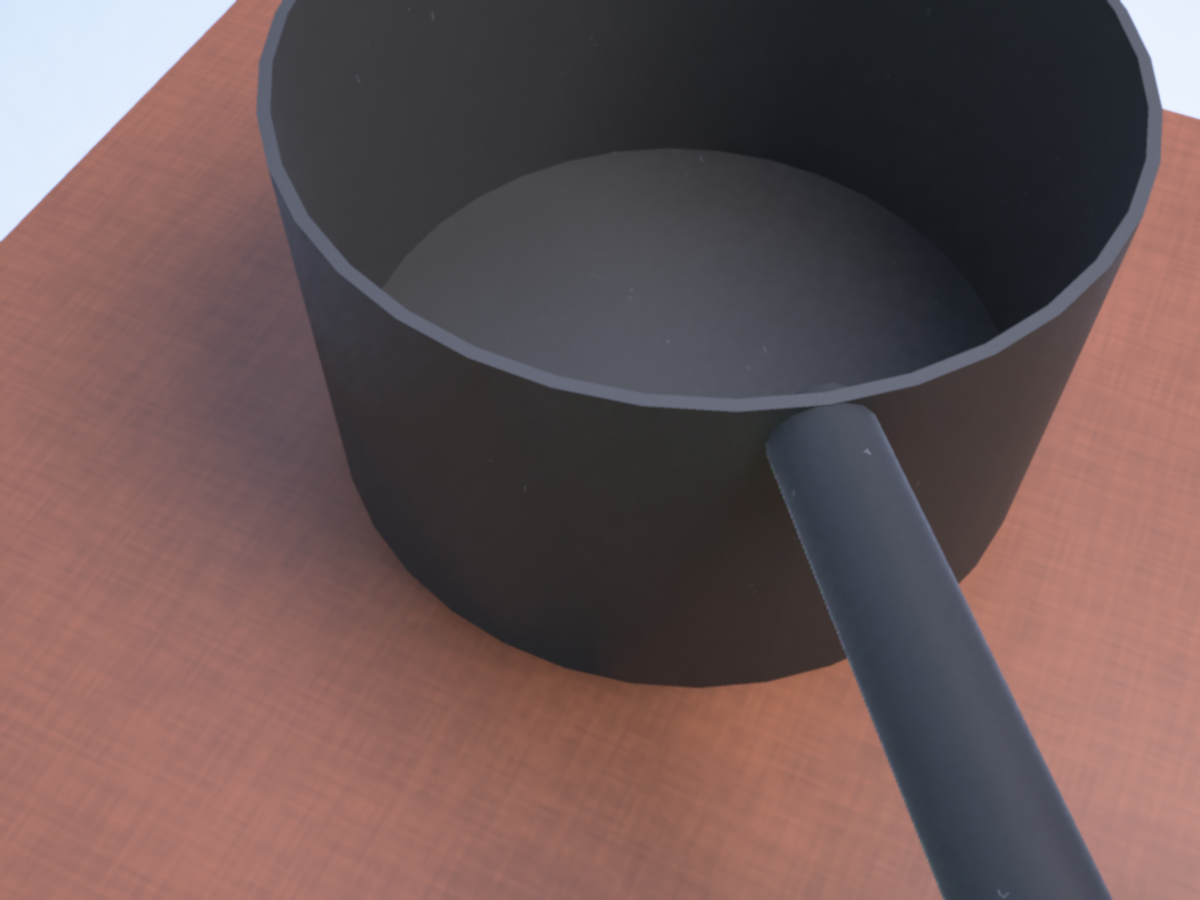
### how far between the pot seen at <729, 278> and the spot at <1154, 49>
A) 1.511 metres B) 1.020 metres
A

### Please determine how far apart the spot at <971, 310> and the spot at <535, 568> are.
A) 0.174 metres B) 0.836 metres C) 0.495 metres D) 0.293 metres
A

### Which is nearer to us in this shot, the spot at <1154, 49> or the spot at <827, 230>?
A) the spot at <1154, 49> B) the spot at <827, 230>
B

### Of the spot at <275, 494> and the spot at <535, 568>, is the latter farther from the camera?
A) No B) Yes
A

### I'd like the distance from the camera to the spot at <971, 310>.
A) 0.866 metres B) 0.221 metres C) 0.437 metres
C

